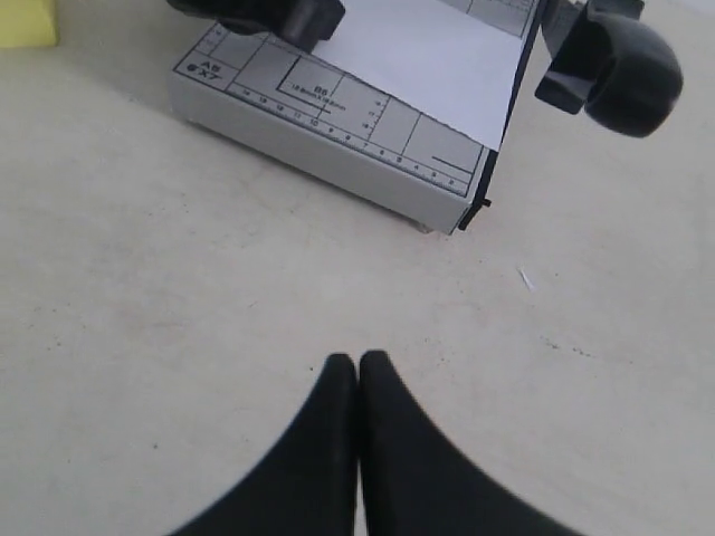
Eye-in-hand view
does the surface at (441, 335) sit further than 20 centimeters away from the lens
yes
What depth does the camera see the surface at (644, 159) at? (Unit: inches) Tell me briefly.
The surface at (644, 159) is at a depth of 15.6 inches.
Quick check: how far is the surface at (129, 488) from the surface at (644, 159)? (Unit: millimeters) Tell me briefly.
Between the surface at (129, 488) and the surface at (644, 159), the distance is 378 millimeters.
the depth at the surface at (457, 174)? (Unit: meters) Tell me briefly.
Measured from the camera, the surface at (457, 174) is 0.301 meters away.
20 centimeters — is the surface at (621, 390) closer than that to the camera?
no
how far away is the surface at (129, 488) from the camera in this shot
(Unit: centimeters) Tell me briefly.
Along the camera's viewing axis, the surface at (129, 488) is 22.7 centimeters out.
